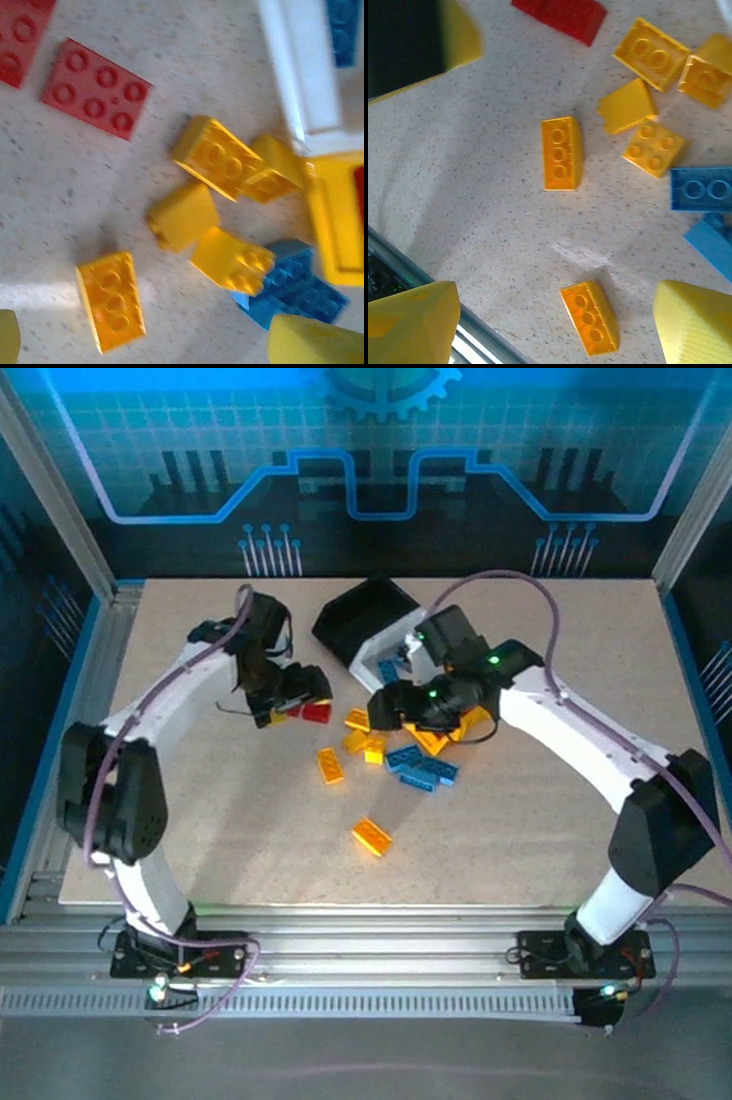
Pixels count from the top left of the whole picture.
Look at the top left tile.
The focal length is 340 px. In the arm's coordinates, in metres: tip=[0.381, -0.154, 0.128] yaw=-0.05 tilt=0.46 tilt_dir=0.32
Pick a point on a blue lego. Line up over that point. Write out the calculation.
Blue lego: pixel (344, 29)
Spot straight below the gripper: (59, 210)
Offset right in the image ≈ 0.171 m
Offset up in the image ≈ 0.102 m
Image right, in the arm's axes = (cos(yaw), sin(yaw)) = (cos(-0.05), sin(-0.05)) = (0.999, -0.050)
Image up, in the arm's axes = (-sin(yaw), cos(yaw)) = (0.050, 0.999)
Move = offset right × image right + offset up × image up = 0.171 × (0.999, -0.050) + 0.102 × (0.050, 0.999) = (0.176, 0.093) m
Target = tip + move = (0.381, -0.154) + (0.176, 0.093) = (0.557, -0.061) m
Length of the move = √(0.176² + 0.093²) = 0.199 m
Already lined up (within 0.02 m)? 0.199 ≥ 0.02, so no
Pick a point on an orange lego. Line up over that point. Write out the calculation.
Orange lego: pixel (110, 300)
Spot straight below the gripper: (59, 210)
Offset right in the image ≈ 0.023 m
Offset up in the image ≈ -0.053 m
Image right, in the arm's axes = (cos(yaw), sin(yaw)) = (cos(-0.05), sin(-0.05)) = (0.999, -0.050)
Image up, in the arm's axes = (-sin(yaw), cos(yaw)) = (0.050, 0.999)
Move = offset right × image right + offset up × image up = 0.023 × (0.999, -0.050) + (-0.053) × (0.050, 0.999) = (0.020, -0.054) m
Target = tip + move = (0.381, -0.154) + (0.020, -0.054) = (0.401, -0.208) m
Length of the move = √(0.020² + (-0.054)²) = 0.058 m
Already lined up (within 0.02 m)? 0.058 ≥ 0.02, so no
